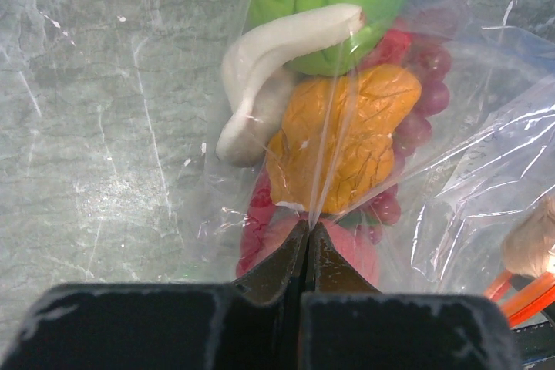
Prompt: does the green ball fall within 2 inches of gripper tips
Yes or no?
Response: No.

